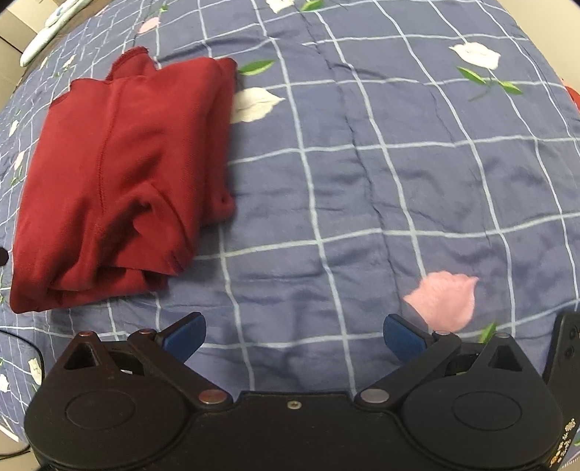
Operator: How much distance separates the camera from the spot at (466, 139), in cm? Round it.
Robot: 17 centimetres.
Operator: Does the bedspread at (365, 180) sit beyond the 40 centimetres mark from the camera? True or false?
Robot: False.
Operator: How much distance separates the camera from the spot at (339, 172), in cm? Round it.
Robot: 19 centimetres.
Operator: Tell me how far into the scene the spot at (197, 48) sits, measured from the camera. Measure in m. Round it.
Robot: 0.25 metres.
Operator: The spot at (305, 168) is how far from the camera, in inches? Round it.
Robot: 8 inches.
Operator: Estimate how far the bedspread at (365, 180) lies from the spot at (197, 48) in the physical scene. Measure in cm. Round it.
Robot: 25 centimetres.
